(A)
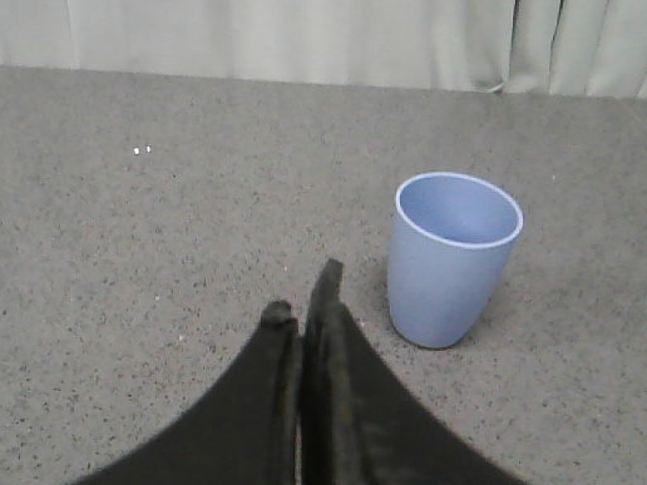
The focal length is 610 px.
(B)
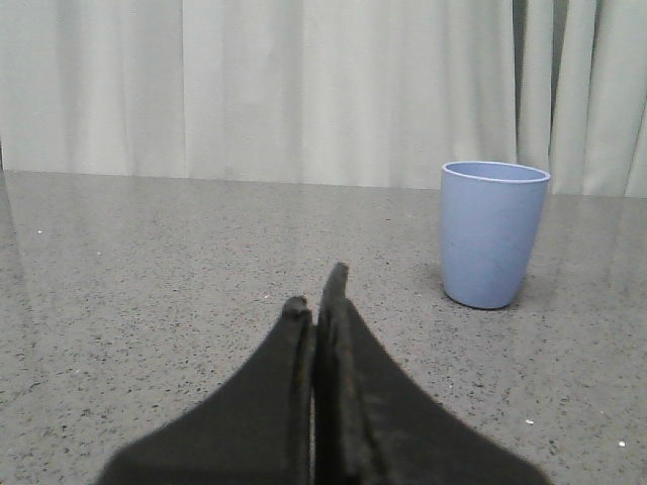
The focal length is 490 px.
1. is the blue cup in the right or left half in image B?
right
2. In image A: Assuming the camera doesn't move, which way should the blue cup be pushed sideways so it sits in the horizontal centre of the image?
left
